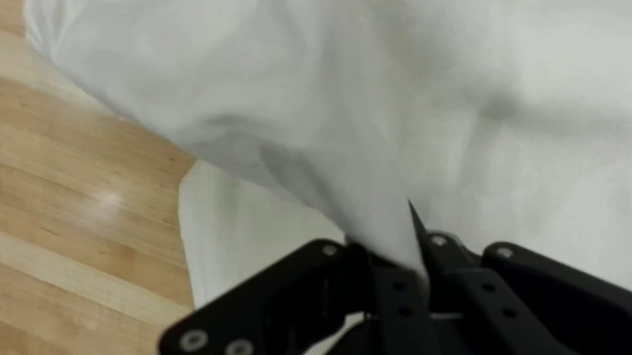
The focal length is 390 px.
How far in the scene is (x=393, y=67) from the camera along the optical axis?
0.606 ft

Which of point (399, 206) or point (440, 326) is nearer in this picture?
point (440, 326)

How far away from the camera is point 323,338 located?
116mm

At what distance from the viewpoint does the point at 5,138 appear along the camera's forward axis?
236 millimetres

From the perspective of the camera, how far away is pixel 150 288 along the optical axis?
0.825ft

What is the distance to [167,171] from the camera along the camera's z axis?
22.4 centimetres

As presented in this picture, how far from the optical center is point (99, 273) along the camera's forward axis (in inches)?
10.03

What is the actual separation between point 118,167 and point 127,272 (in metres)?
0.071

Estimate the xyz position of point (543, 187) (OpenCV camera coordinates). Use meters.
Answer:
(0.111, 0.005, 0.189)

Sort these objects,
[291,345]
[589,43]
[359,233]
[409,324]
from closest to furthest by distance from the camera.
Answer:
[409,324] → [291,345] → [359,233] → [589,43]

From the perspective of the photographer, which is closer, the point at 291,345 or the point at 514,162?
the point at 291,345

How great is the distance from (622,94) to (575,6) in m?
0.044

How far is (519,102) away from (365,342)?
14.5cm

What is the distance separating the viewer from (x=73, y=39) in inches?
7.35

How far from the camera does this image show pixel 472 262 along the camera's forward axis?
112 millimetres

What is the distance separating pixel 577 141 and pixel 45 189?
0.964 feet

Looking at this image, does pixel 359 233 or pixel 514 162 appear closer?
pixel 359 233

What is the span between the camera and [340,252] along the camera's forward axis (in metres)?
0.117

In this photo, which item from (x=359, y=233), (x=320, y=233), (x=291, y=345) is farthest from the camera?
(x=320, y=233)

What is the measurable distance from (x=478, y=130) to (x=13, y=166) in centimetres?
26.8

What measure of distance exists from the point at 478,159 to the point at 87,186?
22.0 cm

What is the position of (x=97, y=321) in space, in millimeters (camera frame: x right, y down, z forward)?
(-149, 98, 269)

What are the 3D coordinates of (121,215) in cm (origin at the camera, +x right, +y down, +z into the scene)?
(-11.7, 2.3, 23.7)
